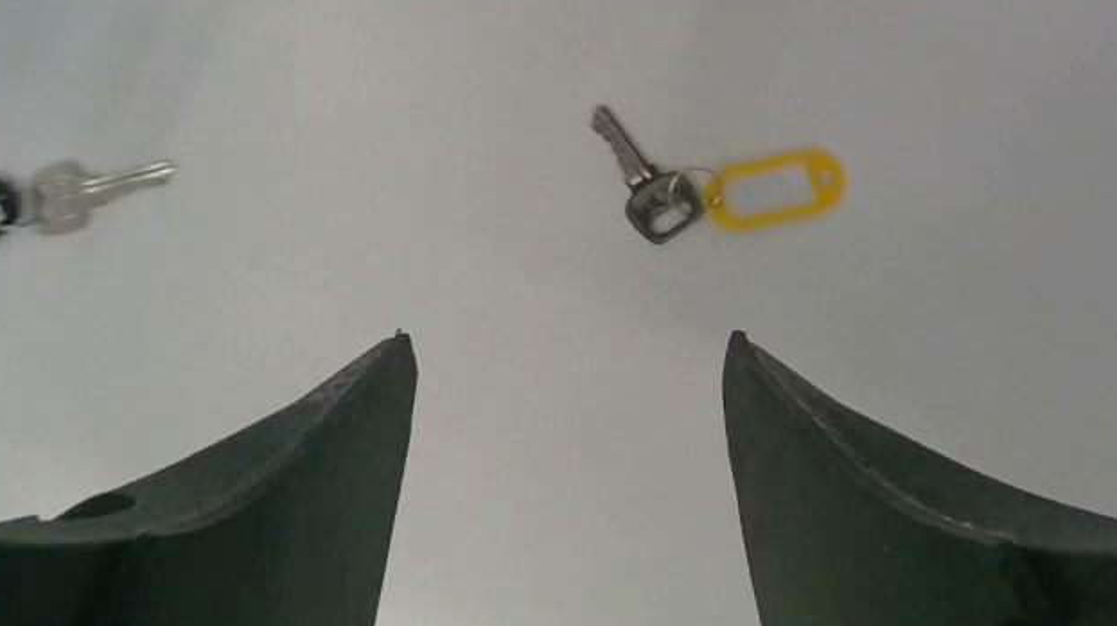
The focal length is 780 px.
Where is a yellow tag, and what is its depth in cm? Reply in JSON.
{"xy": [823, 171], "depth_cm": 27.0}
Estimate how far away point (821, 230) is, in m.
0.268
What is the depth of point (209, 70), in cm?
28.3
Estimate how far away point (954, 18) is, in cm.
27.7
